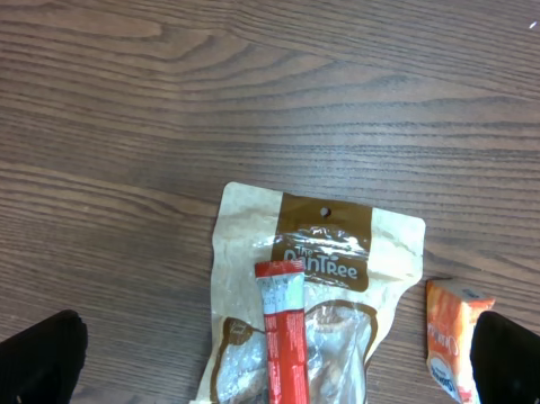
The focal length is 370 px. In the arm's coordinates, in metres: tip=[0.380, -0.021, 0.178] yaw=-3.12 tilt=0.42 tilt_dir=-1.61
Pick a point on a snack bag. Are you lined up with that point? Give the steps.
Snack bag: at (354, 242)
Going straight down, the gripper lands at: (267, 242)
Error right in the image ≈ 0.063 m
Error up in the image ≈ 0.000 m
Image right, in the arm's axes = (cos(yaw), sin(yaw)) = (cos(-3.12), sin(-3.12)) = (-1.000, -0.022)
Image up, in the arm's axes = (-sin(yaw), cos(yaw)) = (0.022, -1.000)
Move = error right × image right + error up × image up = 0.063 × (-1.000, -0.022) + 0.000 × (0.022, -1.000) = (-0.063, -0.001) m
Goal = tip + move = (0.380, -0.021) + (-0.063, -0.001) = (0.317, -0.022) m
Distance to move = √((-0.063)² + (-0.001)²) = 0.063 m
Lined up (within 0.02 m)? 0.063 ≥ 0.02, so no
